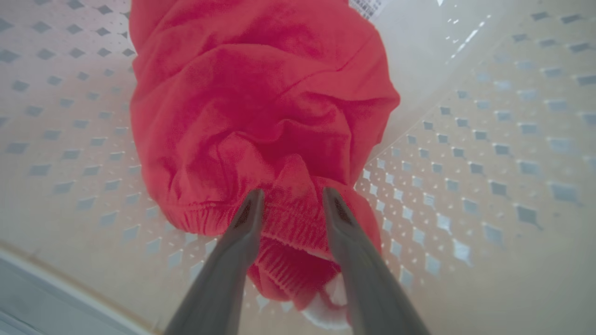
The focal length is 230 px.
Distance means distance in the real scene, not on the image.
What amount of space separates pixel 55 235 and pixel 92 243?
0.018 metres

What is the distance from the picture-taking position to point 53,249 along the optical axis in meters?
0.109

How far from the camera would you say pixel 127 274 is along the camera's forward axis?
0.122m

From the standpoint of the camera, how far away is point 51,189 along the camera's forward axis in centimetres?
12.3

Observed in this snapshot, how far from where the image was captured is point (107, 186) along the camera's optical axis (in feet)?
0.460

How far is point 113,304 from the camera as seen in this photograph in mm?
109

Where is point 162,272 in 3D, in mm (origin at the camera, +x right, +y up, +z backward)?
(-82, -57, -132)

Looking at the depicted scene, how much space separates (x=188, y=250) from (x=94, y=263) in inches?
1.92

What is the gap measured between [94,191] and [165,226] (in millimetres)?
47

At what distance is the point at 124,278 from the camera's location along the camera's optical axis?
0.392 feet

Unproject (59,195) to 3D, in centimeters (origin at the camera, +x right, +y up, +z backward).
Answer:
(-14.0, -1.0, -12.4)

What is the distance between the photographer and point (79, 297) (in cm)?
10.4

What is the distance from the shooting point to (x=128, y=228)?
0.138 metres

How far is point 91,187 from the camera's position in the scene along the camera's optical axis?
0.135 m

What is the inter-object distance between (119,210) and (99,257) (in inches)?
1.21

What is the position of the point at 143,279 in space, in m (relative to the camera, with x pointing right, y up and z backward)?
(-0.089, -0.058, -0.124)

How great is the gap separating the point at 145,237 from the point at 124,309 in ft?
0.138
